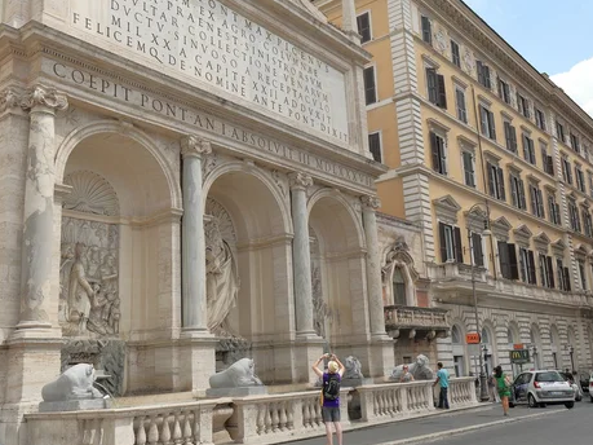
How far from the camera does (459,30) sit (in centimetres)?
3843

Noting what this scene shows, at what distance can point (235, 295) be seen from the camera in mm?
22190

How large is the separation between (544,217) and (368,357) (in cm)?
2516

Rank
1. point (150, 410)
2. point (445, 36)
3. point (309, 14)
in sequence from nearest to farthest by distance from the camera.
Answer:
1. point (150, 410)
2. point (309, 14)
3. point (445, 36)

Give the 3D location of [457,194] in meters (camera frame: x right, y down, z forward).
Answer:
(8.30, -1.43, 34.29)

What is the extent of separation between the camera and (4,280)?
14.3m

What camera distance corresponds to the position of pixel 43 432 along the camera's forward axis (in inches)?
499

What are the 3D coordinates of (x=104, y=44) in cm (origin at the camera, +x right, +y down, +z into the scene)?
(-488, -450, 1726)

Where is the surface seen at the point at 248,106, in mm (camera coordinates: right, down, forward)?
(-1491, -3614, 21116)

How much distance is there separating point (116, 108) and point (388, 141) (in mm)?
18335

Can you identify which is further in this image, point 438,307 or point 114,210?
point 438,307

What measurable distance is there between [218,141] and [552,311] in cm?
2985

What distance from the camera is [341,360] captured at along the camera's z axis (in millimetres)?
24486

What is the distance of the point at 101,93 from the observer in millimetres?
16649

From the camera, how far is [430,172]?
3192 centimetres

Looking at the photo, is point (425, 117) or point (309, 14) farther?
point (425, 117)

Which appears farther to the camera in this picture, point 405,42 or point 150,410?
point 405,42

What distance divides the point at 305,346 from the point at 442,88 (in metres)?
19.1

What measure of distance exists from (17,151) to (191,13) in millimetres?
7497

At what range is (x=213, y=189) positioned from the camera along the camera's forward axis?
71.9ft

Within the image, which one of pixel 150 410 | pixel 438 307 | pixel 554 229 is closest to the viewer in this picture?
pixel 150 410

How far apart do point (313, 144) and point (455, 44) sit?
62.0ft

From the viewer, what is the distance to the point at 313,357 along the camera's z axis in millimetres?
21204
